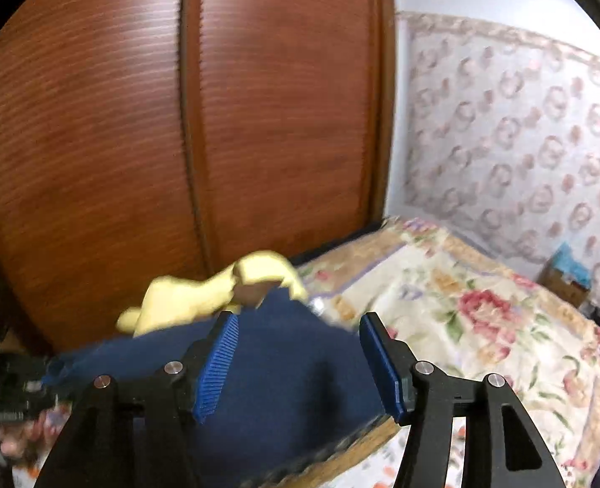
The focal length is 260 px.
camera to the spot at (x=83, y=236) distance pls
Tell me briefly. Close to 55.8 cm.
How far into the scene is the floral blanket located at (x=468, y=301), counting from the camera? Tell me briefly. It's 71.1 cm away.
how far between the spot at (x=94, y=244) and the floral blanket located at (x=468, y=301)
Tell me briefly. It's about 115.3 cm.
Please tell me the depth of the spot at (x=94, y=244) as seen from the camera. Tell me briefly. 58.6 cm or so.
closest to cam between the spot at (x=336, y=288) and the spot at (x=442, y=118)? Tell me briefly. The spot at (x=336, y=288) is nearer the lens.
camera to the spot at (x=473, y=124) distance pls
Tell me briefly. Somewhere near 122.3 cm.
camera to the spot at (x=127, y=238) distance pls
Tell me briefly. About 65.3 cm from the camera.
